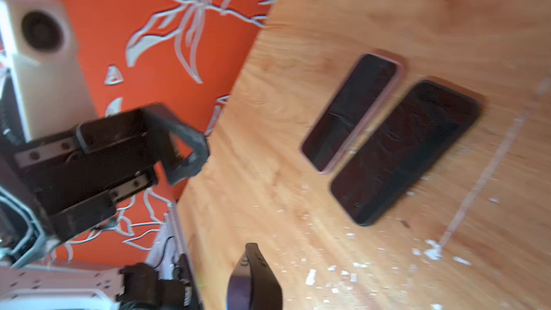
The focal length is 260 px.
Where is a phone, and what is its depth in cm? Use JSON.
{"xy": [434, 114], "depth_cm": 25.6}
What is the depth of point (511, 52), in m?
0.227
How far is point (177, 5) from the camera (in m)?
0.579
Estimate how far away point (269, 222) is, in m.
0.428
